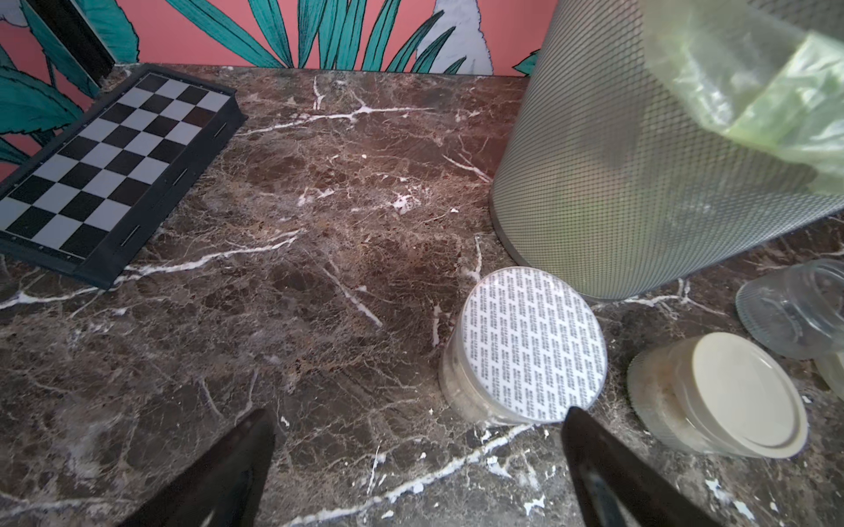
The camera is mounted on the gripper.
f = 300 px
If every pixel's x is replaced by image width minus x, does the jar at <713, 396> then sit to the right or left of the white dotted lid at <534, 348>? left
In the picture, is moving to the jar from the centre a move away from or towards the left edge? away from
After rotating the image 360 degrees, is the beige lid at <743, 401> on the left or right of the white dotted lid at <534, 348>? right
